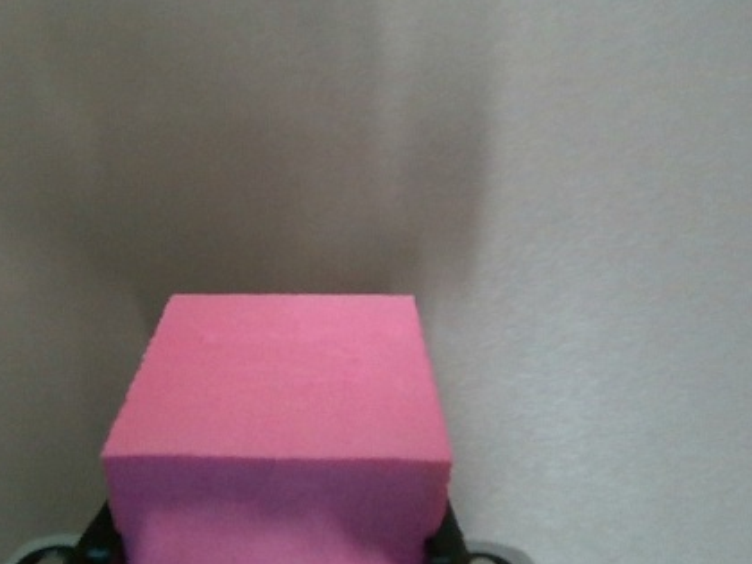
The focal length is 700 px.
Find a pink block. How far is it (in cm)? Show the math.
Location: (276, 452)
Edge pixels: (110, 490), (446, 490)
Span in the image = 446 - 110 = 336 px
True span ≈ 5.7 cm
Distance from the camera = focal length × true span / span in the image = 700 × 5.7 / 336 = 11.9 cm
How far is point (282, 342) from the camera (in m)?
0.146
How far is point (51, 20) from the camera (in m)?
0.186
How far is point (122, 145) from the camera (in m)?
0.193
